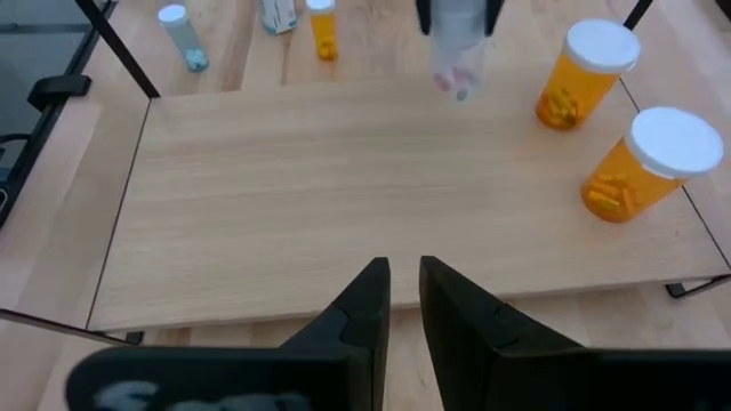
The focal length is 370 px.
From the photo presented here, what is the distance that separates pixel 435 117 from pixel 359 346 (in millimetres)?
264

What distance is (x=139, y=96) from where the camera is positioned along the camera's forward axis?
38.4cm

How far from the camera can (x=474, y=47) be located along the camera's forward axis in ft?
0.697

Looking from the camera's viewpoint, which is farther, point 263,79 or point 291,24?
point 291,24

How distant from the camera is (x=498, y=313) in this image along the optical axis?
0.069m

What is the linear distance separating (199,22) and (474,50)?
0.373m

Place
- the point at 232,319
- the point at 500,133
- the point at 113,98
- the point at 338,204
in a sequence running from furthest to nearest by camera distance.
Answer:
1. the point at 113,98
2. the point at 500,133
3. the point at 338,204
4. the point at 232,319

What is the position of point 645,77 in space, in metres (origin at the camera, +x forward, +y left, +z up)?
(0.373, -0.284, 0.134)

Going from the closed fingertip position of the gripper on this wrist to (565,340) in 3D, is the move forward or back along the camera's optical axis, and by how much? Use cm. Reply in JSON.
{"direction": "back", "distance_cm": 4.9}

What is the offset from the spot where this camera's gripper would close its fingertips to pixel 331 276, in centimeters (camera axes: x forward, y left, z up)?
(12.7, 3.4, -2.5)

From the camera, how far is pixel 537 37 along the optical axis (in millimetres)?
407

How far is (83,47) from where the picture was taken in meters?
0.424

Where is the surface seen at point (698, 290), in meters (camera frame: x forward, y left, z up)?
(0.264, -0.239, -0.060)

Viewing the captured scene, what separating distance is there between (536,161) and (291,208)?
0.183 metres

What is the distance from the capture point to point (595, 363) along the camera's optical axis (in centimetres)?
3.5

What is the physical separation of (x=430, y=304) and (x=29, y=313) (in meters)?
0.334

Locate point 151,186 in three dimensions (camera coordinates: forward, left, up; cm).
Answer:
(27.3, 16.1, 1.6)

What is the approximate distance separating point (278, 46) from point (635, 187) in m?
0.368

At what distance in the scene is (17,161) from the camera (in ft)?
1.125

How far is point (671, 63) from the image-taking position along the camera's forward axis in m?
0.381

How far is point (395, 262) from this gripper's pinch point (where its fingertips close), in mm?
132

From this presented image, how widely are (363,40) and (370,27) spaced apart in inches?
0.89

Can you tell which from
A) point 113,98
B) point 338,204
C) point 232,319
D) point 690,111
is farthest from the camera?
point 113,98

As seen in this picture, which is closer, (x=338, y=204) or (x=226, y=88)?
(x=338, y=204)

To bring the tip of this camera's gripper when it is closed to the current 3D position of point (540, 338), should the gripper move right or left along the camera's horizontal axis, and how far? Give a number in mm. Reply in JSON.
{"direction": "right", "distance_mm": 18}

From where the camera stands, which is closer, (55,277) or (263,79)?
(55,277)

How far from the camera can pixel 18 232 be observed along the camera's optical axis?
1.020 feet
